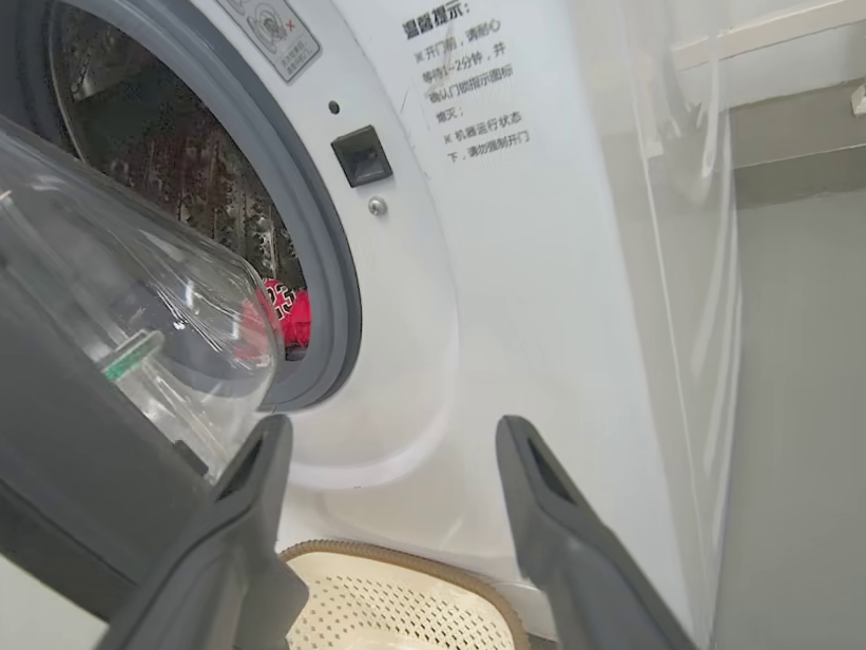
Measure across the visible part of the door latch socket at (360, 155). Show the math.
True span ≈ 2.2 cm
Edge pixels: (351, 133), (372, 182)
Apparent span = sqrt((372 - 351)^2 + (182 - 133)^2) = 53 px
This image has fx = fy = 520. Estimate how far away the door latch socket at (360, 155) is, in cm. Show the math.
Depth = focal length * true span / apparent span = 520 * 2.2 / 53 = 21.6 cm
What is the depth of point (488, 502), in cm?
34.9
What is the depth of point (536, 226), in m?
0.19
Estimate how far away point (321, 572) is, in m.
0.56
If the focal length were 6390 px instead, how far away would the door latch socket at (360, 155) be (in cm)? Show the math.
Depth = focal length * true span / apparent span = 6390 * 2.2 / 53 = 265.2 cm
